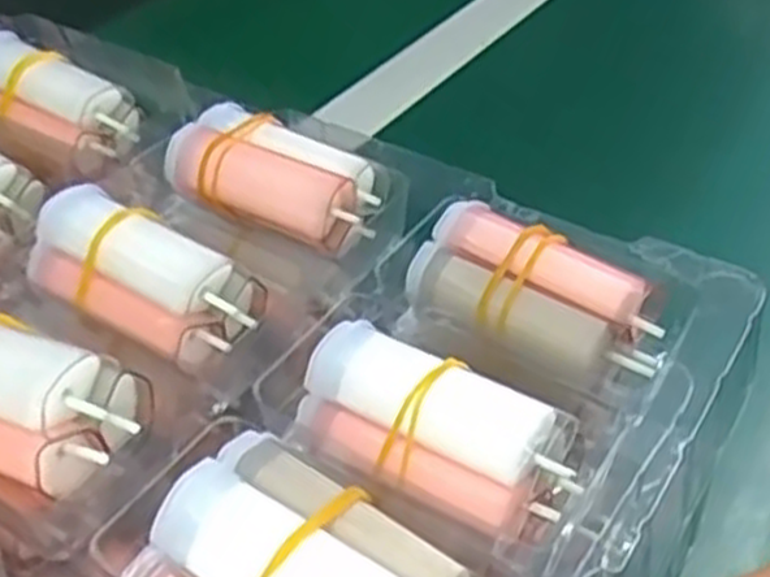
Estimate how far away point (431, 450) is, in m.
0.220
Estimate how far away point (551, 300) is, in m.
0.254
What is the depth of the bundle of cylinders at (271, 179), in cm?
30.6
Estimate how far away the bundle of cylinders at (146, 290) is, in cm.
27.2
